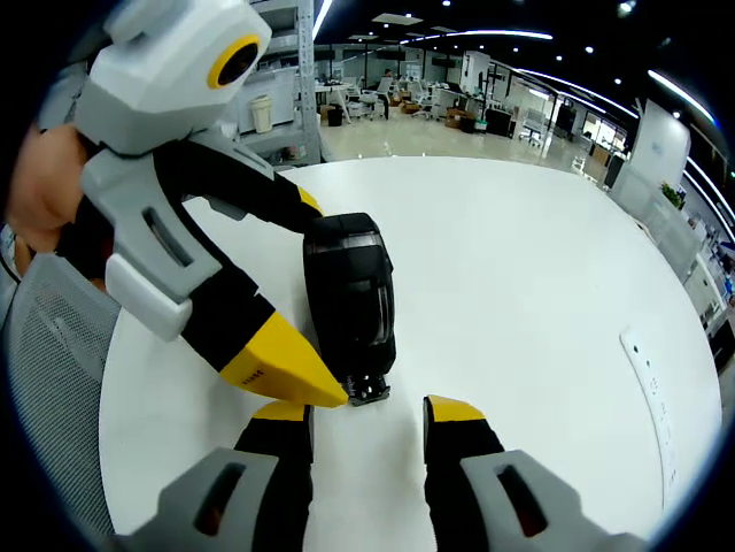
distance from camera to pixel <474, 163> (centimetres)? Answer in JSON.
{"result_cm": 42.1}

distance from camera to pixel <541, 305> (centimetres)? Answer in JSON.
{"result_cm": 19.5}

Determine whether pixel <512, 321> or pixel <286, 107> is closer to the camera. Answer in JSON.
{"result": "pixel <512, 321>"}

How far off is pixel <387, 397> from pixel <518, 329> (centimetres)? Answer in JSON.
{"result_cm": 12.4}

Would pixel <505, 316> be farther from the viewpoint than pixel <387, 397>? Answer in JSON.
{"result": true}

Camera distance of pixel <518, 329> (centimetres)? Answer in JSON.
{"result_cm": 17.9}

